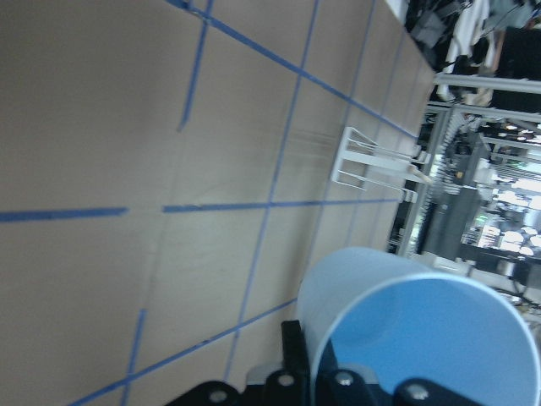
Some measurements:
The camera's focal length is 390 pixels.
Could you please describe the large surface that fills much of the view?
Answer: It is a light tan surface marked with blue lines.
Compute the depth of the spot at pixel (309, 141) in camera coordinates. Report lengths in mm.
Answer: Approximately 772 mm.
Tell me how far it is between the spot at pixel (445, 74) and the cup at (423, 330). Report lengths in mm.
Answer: Approximately 1428 mm.
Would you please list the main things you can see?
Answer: I can see a light blue cup, a black gripper, a white rack-like object, and metal framing with cluttered equipment in the background.
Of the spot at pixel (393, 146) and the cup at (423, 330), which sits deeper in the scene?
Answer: The spot at pixel (393, 146).
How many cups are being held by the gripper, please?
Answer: The gripper is holding one cup.
